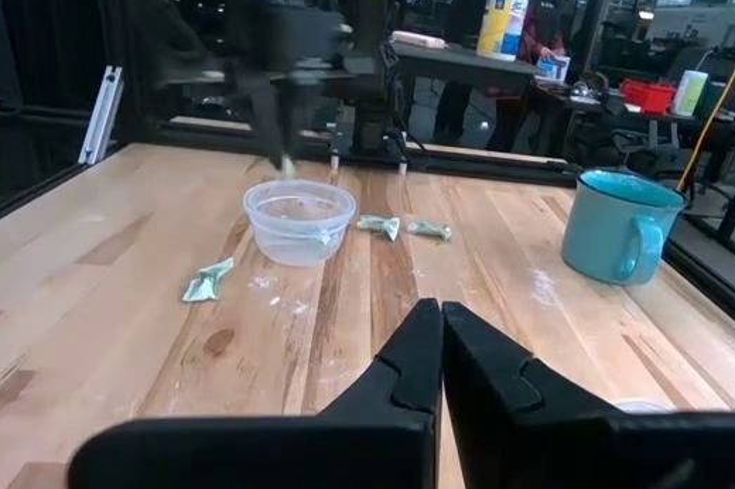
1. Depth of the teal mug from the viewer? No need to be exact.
45 centimeters.
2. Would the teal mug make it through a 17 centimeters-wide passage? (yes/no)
Yes.
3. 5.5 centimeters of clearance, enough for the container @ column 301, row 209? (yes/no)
No.
